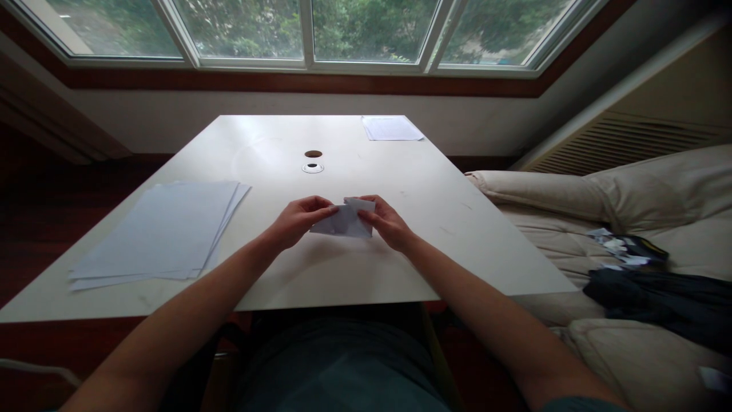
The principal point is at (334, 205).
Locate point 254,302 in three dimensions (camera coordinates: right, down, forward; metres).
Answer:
(-0.129, 0.207, 0.286)

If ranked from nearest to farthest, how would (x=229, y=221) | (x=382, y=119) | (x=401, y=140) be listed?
(x=229, y=221) → (x=401, y=140) → (x=382, y=119)

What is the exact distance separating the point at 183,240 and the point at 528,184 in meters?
1.395

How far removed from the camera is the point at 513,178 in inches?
35.43

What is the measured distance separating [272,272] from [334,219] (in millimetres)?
160

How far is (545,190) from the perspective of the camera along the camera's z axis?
2.883 feet

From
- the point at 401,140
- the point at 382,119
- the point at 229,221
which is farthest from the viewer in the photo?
the point at 382,119

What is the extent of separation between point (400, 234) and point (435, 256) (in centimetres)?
6.8

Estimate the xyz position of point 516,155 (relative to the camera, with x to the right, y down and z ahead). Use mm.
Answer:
(1860, -667, 1816)

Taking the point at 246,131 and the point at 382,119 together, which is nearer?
the point at 246,131

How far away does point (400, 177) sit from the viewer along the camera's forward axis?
20.50 inches

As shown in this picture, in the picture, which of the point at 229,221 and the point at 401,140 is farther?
the point at 401,140

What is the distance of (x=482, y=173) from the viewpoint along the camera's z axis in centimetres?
94.8

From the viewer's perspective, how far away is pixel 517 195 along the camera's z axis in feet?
2.875

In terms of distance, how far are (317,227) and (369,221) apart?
98 millimetres

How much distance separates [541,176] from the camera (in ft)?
2.925

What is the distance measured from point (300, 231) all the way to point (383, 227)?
132 mm

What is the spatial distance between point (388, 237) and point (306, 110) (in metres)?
1.567

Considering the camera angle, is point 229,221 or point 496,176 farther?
point 496,176

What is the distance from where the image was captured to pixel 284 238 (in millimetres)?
282

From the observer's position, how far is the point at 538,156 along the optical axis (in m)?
1.426

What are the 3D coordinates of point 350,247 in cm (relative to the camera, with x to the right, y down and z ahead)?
(3.1, 10.7, 33.7)

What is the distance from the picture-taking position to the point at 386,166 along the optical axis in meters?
0.563
